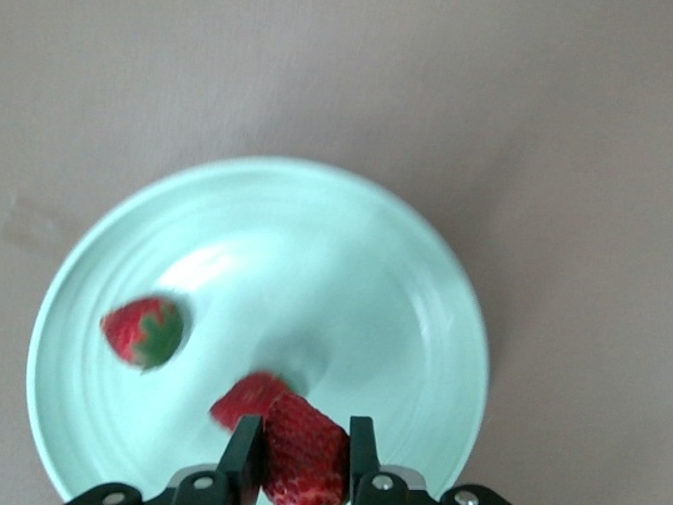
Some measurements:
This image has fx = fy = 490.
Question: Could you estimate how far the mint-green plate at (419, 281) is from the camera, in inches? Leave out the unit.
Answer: 8.4

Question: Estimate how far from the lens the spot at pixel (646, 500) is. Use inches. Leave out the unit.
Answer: 10.3

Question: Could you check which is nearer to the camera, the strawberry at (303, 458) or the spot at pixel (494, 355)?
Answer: strawberry at (303, 458)

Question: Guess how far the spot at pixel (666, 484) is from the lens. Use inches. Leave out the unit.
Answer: 10.3

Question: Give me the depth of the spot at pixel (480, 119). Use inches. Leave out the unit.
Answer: 8.9

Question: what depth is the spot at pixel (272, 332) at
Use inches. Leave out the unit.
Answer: 8.7

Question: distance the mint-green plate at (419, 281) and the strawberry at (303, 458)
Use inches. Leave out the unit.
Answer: 3.8

